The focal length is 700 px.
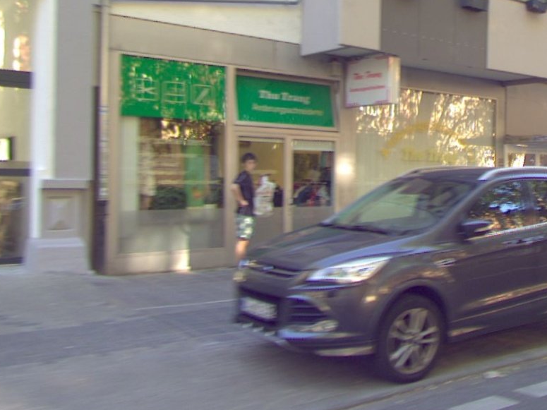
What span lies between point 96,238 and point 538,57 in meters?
8.81

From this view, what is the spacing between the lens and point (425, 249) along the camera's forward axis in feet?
18.1

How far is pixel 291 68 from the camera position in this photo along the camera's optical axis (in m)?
12.1

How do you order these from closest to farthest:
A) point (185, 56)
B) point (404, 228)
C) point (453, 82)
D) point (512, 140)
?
point (404, 228)
point (185, 56)
point (453, 82)
point (512, 140)

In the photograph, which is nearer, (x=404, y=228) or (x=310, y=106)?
(x=404, y=228)

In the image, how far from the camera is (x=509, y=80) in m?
14.8

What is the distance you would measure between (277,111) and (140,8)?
2.74 m

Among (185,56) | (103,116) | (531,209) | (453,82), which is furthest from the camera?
(453,82)

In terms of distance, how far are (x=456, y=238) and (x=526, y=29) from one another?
29.1 feet

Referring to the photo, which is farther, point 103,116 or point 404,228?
point 103,116

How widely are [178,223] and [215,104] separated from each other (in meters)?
1.91

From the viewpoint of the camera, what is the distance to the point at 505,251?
5.96m

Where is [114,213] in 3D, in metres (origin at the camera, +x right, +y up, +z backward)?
(-2.25, -0.11, -10.78)

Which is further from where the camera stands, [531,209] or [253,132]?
[253,132]

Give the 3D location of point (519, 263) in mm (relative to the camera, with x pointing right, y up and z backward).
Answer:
(2213, -517, -6093)

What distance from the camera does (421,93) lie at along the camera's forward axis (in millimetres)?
13833

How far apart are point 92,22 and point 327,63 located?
159 inches

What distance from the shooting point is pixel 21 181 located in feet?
36.7

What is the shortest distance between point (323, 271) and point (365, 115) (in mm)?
8149

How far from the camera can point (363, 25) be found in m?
11.0

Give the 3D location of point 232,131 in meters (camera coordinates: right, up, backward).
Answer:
(-0.62, 1.15, -11.64)

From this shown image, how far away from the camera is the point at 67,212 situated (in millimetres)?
10300

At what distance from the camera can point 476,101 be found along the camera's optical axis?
48.2 feet
